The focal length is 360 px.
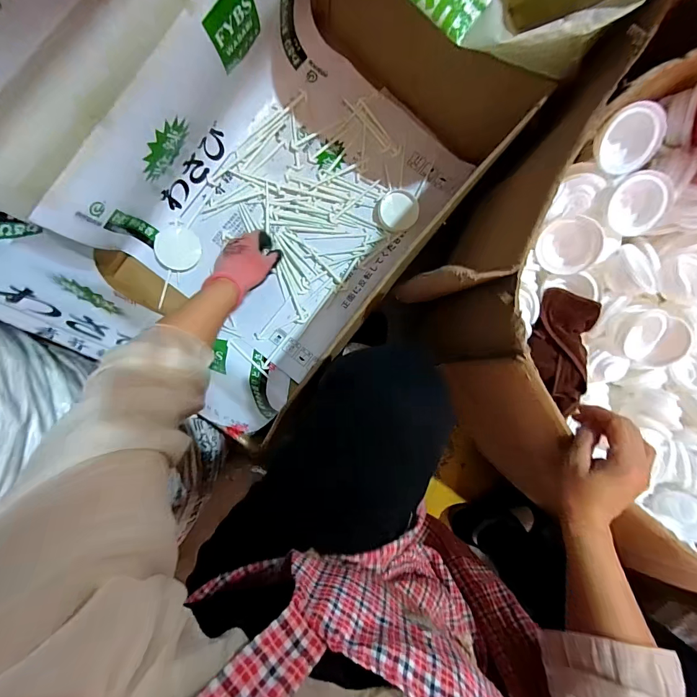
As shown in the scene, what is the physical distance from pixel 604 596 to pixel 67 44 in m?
0.82

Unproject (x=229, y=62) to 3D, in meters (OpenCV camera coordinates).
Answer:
(-0.185, -0.446, 0.554)

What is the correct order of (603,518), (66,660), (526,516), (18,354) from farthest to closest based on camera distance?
(526,516) → (18,354) → (603,518) → (66,660)

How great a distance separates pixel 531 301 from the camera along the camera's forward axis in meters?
0.47

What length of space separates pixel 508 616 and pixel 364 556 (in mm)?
240

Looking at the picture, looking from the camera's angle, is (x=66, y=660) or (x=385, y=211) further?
(x=385, y=211)

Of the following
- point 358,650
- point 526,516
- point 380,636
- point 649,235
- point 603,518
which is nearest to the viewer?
point 358,650

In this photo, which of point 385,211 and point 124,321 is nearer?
point 124,321

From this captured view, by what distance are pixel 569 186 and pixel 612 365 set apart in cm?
25.8

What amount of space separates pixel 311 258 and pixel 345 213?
11.6cm

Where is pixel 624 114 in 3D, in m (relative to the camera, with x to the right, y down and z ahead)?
(0.316, -0.268, 0.406)

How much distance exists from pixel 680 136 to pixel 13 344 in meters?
0.81

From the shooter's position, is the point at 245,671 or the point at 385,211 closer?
the point at 245,671

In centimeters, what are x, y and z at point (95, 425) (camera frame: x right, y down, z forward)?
(-19.6, 6.0, 27.5)

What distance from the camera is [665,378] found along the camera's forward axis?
0.55 meters

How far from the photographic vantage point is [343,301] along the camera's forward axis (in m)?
0.73

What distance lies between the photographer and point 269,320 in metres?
0.73

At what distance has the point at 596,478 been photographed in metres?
0.34

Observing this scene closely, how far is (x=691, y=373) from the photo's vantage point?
562 millimetres

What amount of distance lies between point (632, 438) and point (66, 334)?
24.34 inches

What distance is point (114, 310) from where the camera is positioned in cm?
56.5

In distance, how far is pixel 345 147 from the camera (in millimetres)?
717

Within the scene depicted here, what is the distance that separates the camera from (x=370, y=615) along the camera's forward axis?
0.821 ft
